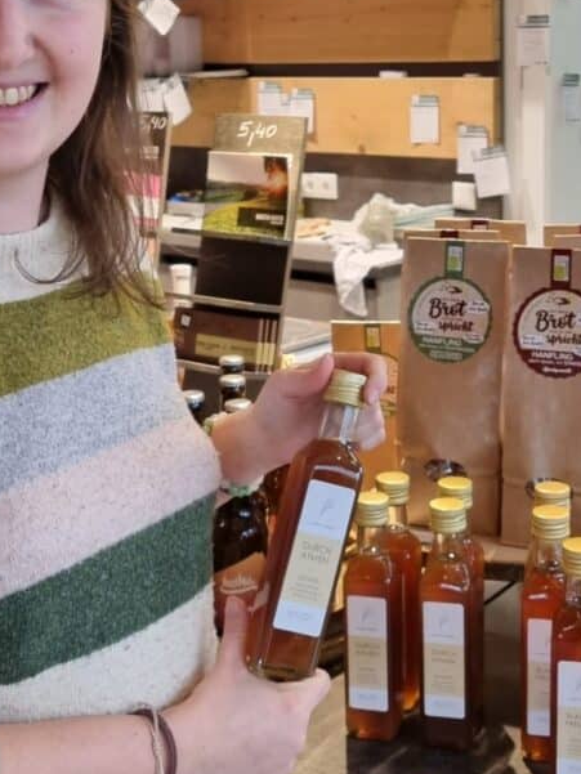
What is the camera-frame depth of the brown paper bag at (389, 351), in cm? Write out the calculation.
Edge pixels: (368, 320), (367, 486)
True size across the line of sight ≈ 19.4 cm
Size in pixels = √((368 - 367)² + (486 - 320)²) = 166 px
Focal length ≈ 1230 px
Depth = focal length · true size / size in pixels = 1230 · 19.4 / 166 = 143.7 cm
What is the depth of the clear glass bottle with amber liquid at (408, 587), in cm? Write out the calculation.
Edge pixels: (390, 471), (418, 713)
True size across the line of sight ≈ 23.5 cm
Size in pixels = √((418 - 390)² + (713 - 471)²) = 244 px
Depth = focal length · true size / size in pixels = 1230 · 23.5 / 244 = 118.5 cm
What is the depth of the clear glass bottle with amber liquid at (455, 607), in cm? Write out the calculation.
Edge pixels: (452, 496), (450, 747)
True size across the line of sight ≈ 23.6 cm
Size in pixels = √((452 - 450)² + (747 - 496)²) = 251 px
Depth = focal length · true size / size in pixels = 1230 · 23.6 / 251 = 115.6 cm
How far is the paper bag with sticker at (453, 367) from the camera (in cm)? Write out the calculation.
Edge pixels: (488, 238), (477, 534)
True size across the line of sight ≈ 31.6 cm
Size in pixels = √((488 - 477)² + (534 - 238)²) = 296 px
Depth = focal length · true size / size in pixels = 1230 · 31.6 / 296 = 131.3 cm
